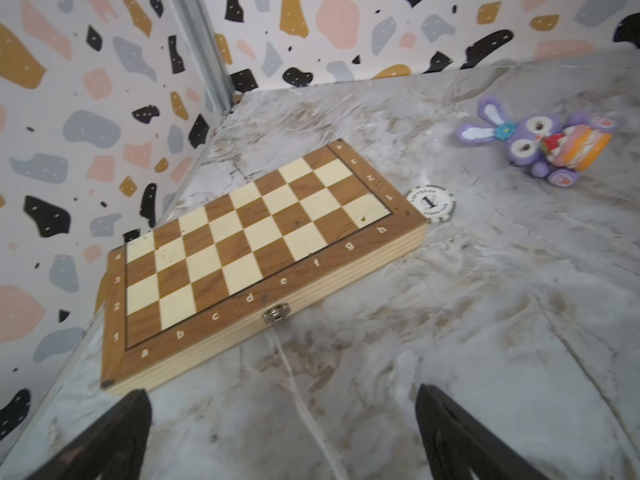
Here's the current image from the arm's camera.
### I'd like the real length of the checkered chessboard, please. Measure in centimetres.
20.7 cm

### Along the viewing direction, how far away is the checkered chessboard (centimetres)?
21.8 cm

